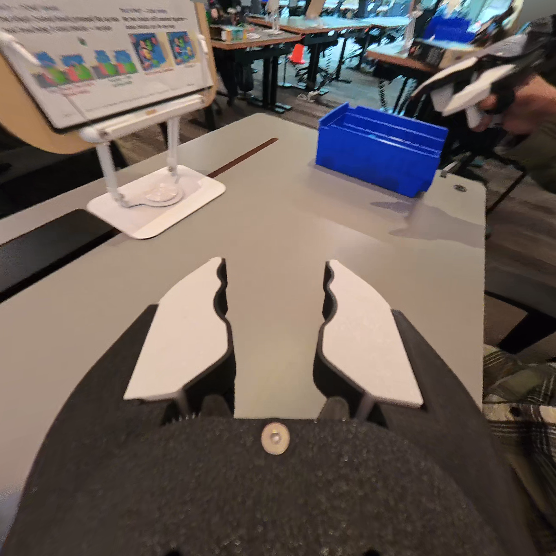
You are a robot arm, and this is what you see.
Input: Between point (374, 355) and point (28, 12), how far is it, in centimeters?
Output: 41.4 cm.
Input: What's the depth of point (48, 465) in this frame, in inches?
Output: 1.9 in.
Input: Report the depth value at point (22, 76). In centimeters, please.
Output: 23.0 cm.
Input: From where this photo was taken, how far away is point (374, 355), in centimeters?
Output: 7.3 cm.
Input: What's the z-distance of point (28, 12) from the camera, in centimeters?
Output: 22.2 cm.
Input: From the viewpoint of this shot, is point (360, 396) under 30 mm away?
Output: No.
